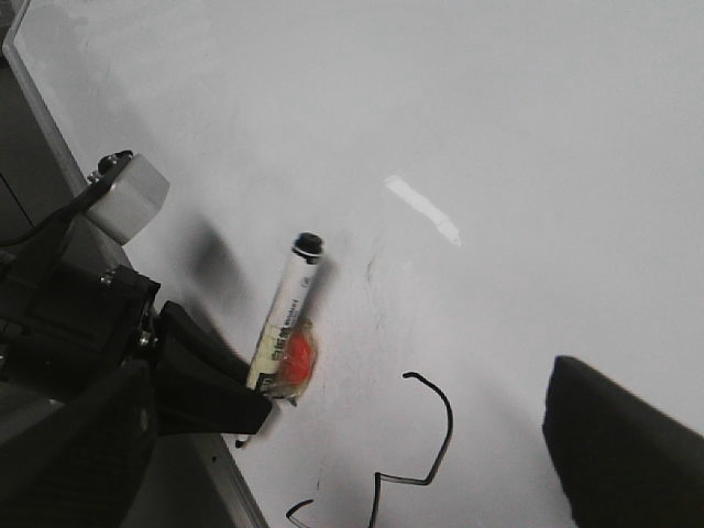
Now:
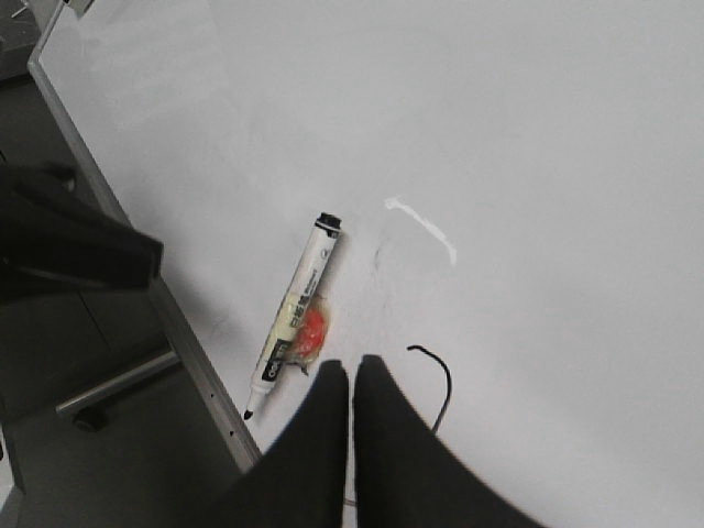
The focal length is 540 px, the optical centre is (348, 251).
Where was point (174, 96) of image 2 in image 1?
[154, 84]
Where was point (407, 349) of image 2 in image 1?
[403, 376]
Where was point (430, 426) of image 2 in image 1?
[428, 471]
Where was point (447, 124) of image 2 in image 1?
[448, 121]
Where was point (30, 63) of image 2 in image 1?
[5, 46]
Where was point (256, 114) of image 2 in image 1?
[240, 106]
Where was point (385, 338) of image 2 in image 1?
[378, 362]
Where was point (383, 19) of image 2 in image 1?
out of view
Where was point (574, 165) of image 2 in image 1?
[595, 173]
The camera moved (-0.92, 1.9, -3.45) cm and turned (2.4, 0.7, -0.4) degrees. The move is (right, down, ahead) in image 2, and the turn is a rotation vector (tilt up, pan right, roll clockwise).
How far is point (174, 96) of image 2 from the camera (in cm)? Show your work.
Match in image 1: (154, 84)
Lens distortion: small
With the camera's turn undone = (154, 84) rotated by (-2.4, -0.7, 0.4) degrees = (150, 106)
Shift in x = 150 - 174 = -24 px
Pixels from centre = 150 - 348 = -198 px
Depth = (focal length · move right - pixels from centre · move ahead) / shift = (540 · (-0.92) - (-198) · (-3.45)) / (-24) = (-496.8 - 683.1) / (-24) = -1179.9 / (-24) = 49.2 cm
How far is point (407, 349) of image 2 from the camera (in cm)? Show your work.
Match in image 1: (403, 376)
Lens distortion: small
With the camera's turn undone = (403, 376) rotated by (-2.4, -0.7, 0.4) degrees = (396, 400)
Shift in y = 400 - 349 = 51 px
Pixels from centre = 400 - 251 = 149 px
Depth = (focal length · move down - pixels from centre · move ahead) / shift = (540 · 1.9 - 149 · (-3.45)) / 51 = (1026 - (-514.05)) / 51 = 1540.05 / 51 = 30.2 cm
